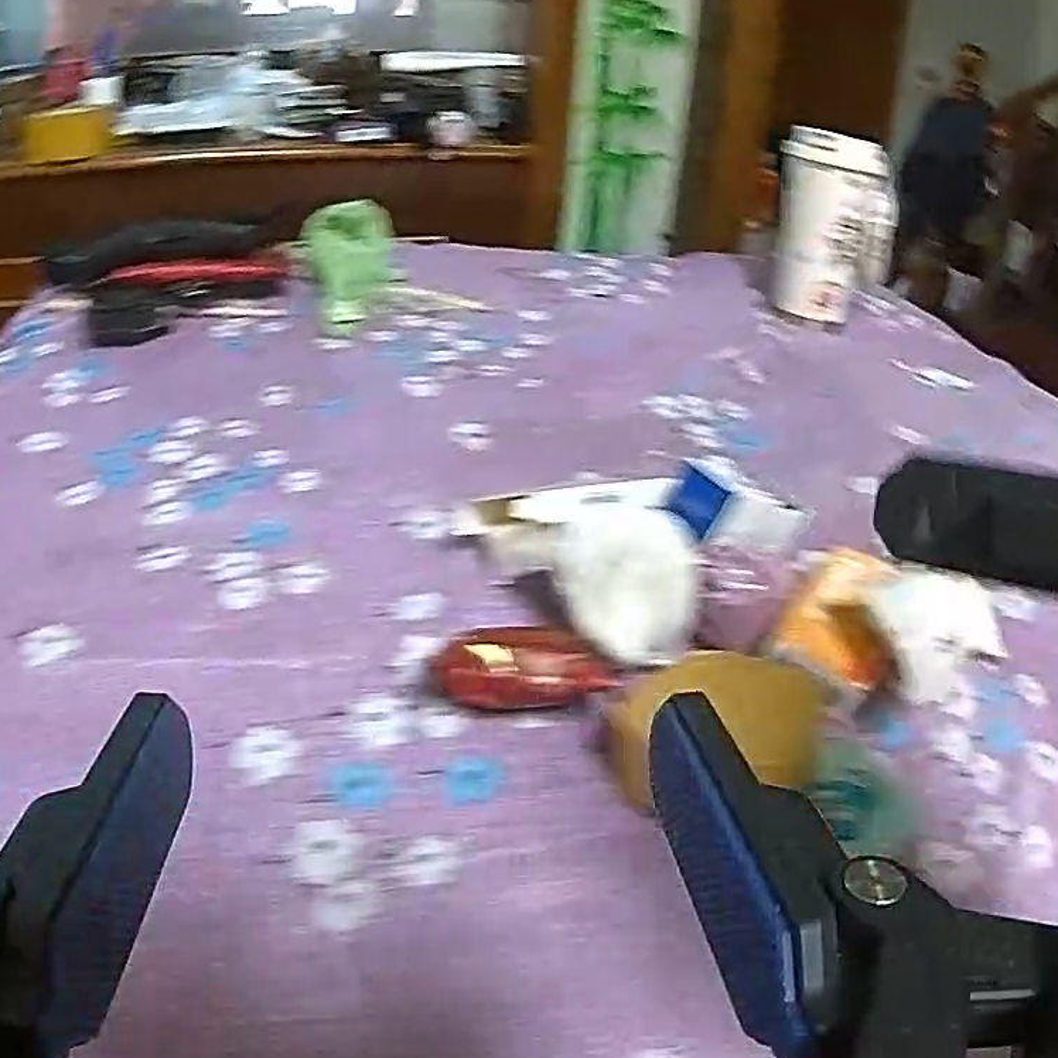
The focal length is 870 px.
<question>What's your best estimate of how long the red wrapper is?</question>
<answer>2.7 in</answer>
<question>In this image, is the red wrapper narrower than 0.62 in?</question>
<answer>no</answer>
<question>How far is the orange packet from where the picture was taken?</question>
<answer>13.3 in</answer>
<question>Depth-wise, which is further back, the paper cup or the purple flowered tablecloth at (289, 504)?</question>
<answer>the paper cup</answer>
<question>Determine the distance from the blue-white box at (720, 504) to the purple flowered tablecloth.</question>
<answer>8.4 in</answer>
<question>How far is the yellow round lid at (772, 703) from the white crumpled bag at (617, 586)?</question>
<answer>3.0 in</answer>
